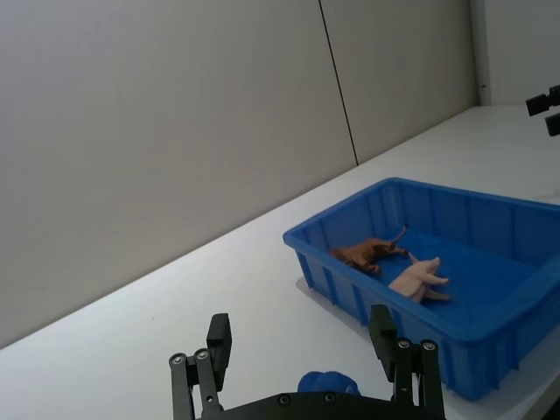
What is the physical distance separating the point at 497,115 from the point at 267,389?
794mm

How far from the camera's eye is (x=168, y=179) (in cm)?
56.5

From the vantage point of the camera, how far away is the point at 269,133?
645 mm

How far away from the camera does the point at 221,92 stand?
58.9cm

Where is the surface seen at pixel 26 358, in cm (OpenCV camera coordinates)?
(-32.4, 19.5, 43.4)

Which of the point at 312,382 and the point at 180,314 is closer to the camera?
the point at 312,382

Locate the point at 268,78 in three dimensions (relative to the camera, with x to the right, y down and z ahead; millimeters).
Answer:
(-24, -229, 625)

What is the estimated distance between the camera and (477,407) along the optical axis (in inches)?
9.32

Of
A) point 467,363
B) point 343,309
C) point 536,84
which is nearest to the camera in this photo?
point 467,363

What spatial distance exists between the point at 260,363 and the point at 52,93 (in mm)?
447

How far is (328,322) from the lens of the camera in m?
0.357

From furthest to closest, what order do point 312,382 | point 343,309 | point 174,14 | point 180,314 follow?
point 174,14
point 180,314
point 343,309
point 312,382

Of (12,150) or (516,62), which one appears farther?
(516,62)

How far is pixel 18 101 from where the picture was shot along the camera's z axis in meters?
0.449

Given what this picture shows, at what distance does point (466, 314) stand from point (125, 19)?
1.879 feet

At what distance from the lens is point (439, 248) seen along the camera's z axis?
40.0 cm

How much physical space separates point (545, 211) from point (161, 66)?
52.8 centimetres

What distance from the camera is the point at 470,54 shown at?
2.868 feet

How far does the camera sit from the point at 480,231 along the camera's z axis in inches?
14.23

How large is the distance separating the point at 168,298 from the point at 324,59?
1.710 ft

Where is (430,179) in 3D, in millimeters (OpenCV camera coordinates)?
(250, -42, 579)

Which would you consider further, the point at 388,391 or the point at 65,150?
the point at 65,150

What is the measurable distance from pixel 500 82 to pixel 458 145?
29.3 cm
